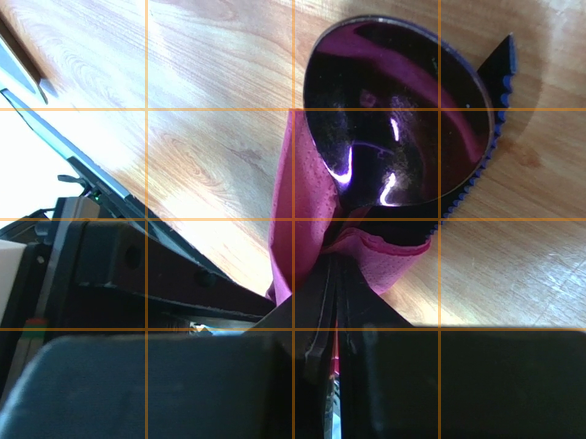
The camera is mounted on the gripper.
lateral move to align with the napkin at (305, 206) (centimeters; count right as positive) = -0.9
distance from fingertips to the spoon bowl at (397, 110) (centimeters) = 8.1
